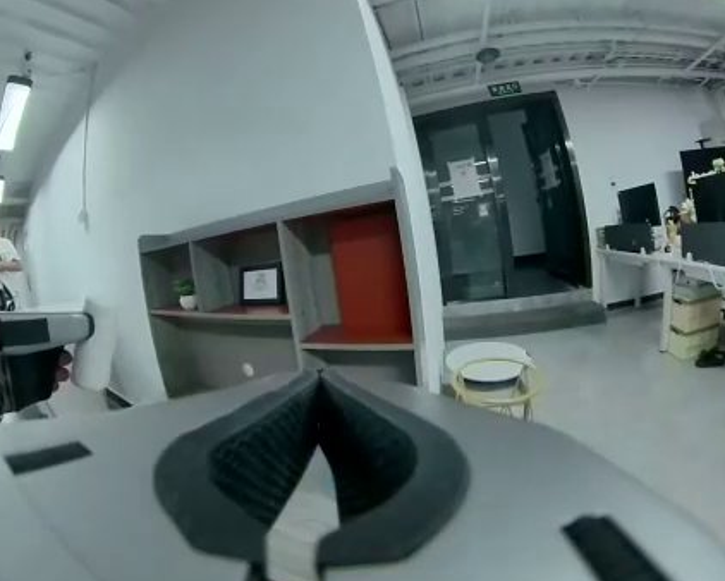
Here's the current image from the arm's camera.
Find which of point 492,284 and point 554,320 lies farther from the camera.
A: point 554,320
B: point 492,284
B
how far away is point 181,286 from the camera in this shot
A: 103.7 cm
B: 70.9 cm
B
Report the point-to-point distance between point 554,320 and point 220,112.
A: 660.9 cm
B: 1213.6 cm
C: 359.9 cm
C
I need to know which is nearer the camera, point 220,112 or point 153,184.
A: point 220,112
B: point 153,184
A
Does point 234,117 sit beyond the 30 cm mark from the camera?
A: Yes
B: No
A
